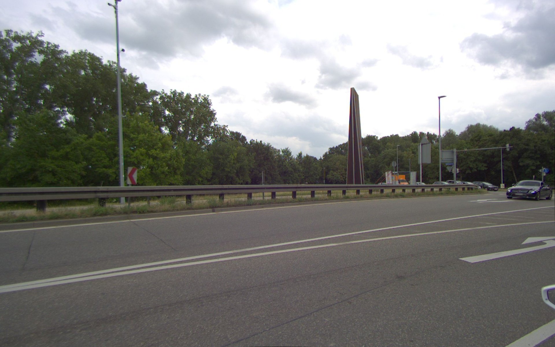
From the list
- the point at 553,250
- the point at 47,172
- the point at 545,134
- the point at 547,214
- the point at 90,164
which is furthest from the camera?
the point at 545,134

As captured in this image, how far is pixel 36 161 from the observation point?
38.2 metres

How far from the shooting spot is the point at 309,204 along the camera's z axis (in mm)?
12095

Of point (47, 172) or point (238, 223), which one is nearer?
point (238, 223)

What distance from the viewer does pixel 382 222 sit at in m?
8.29

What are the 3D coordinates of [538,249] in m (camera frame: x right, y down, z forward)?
(5.14, 1.42, 5.66)

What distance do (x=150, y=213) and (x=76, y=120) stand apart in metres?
68.0

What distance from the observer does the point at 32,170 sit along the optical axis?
119ft

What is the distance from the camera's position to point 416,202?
48.9ft

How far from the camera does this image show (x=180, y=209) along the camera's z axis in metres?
8.93

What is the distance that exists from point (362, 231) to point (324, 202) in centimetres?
635

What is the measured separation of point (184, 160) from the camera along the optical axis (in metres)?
59.1

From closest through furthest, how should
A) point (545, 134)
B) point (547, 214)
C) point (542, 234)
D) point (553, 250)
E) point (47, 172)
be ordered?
point (553, 250)
point (542, 234)
point (547, 214)
point (47, 172)
point (545, 134)

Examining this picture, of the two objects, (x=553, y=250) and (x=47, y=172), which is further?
(x=47, y=172)

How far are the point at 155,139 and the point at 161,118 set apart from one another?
37.1 m

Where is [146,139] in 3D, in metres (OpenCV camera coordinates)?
(-21.46, -5.60, 46.08)

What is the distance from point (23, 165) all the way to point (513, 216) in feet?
149

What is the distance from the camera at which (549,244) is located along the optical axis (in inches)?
241

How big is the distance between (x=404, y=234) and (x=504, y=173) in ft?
246

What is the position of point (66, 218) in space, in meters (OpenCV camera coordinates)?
(-5.27, 1.02, 7.04)

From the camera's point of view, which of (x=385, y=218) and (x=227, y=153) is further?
(x=227, y=153)

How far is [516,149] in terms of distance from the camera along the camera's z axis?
197 ft

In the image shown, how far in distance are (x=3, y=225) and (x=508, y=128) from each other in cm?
8207
